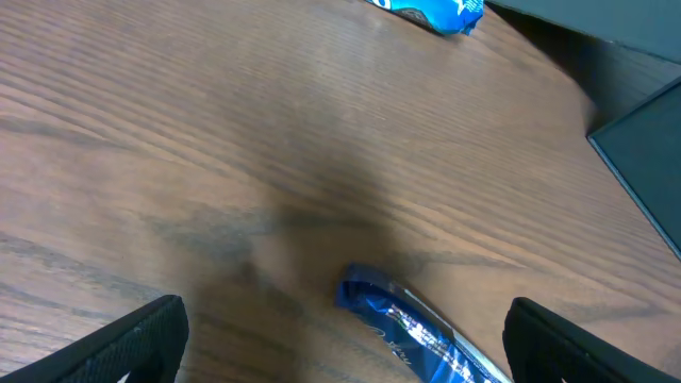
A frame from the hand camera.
In the end effector frame, the vertical misalignment between the approach axis and the blue-edged packet @ (427, 344) is 7.9 centimeters down.
Measured against the claw, the blue-edged packet @ (427, 344) lies right.
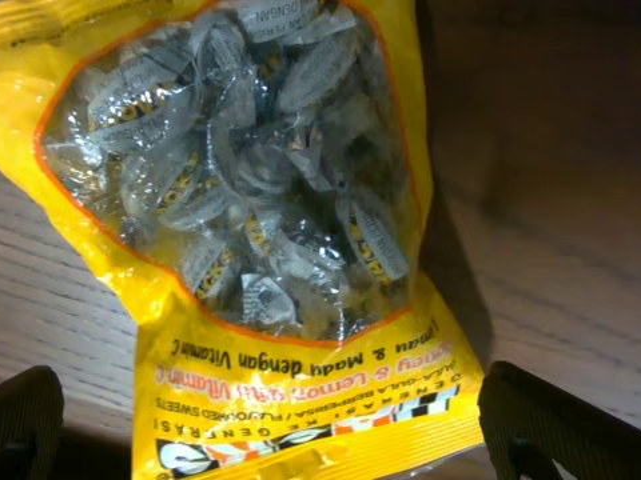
In the end effector frame, the vertical misalignment between the approach axis and the yellow snack packet is 5.4 centimeters up.
Measured against the claw, the yellow snack packet lies left.
